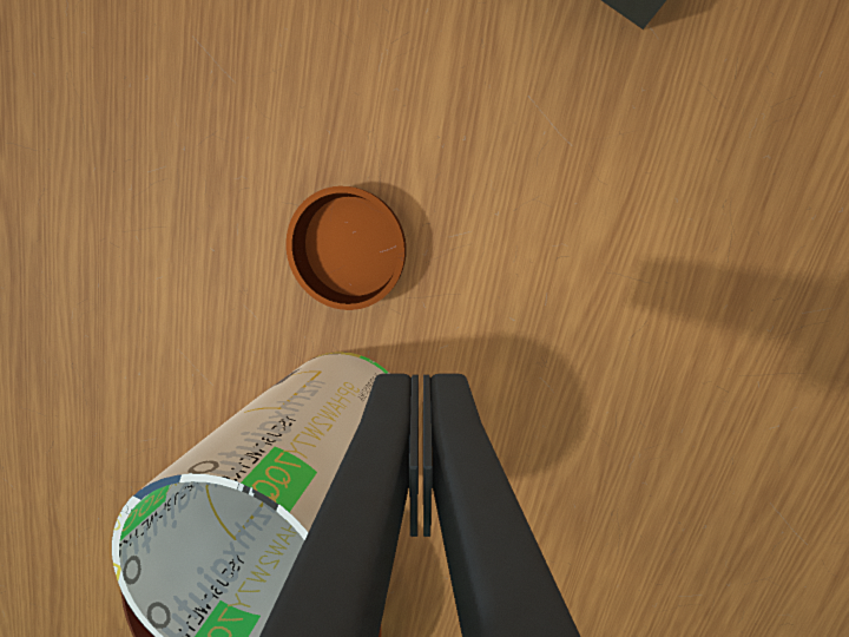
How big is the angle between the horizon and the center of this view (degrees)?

Approximately 72 degrees.

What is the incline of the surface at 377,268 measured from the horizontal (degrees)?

Approximately 0 degrees.

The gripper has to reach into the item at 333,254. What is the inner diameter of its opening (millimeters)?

Approximately 50 mm.

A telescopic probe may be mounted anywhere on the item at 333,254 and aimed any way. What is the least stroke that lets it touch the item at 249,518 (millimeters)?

Approximately 26 mm.

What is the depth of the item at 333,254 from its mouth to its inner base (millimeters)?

Approximately 11 mm.

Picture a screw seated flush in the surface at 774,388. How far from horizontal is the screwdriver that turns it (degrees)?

Approximately 90 degrees.

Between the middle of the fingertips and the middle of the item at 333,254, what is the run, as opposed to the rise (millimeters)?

Approximately 60 mm.

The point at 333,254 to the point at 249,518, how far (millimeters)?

Approximately 124 mm.

